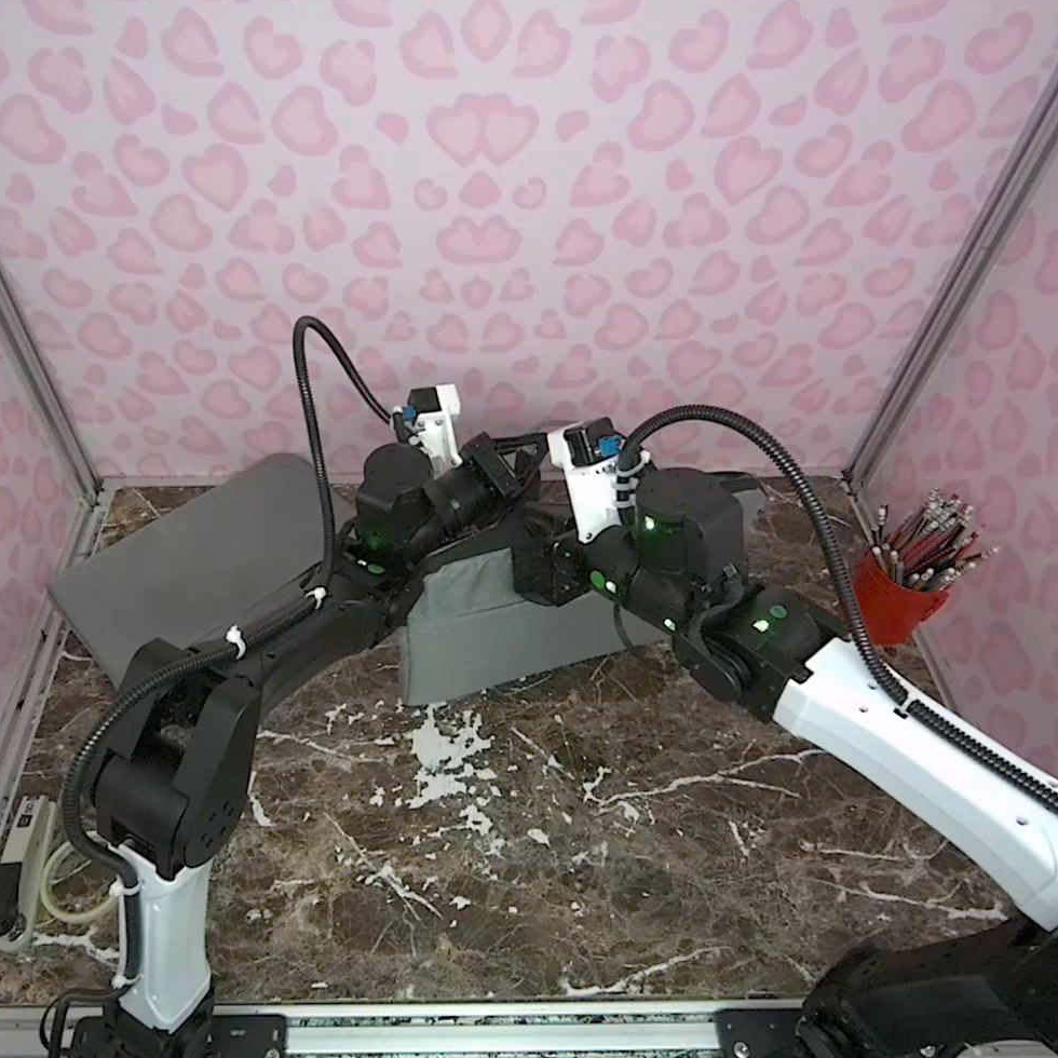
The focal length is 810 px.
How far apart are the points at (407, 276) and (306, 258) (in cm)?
12.8
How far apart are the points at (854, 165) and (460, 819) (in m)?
0.864
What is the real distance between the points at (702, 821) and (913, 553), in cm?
41.3
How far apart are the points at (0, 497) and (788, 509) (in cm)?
110.0
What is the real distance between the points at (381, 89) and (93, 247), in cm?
39.9
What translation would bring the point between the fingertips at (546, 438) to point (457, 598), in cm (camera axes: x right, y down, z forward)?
-9.3, 16.1, -4.4
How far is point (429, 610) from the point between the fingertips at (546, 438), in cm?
21.4
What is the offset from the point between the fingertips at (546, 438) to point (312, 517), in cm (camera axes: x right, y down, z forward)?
-22.0, 8.5, -12.8
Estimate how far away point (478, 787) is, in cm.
92.4
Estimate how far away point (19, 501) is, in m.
1.106
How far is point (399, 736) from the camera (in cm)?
96.6
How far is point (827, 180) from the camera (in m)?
0.931
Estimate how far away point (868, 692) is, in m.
0.500
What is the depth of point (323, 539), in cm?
69.3
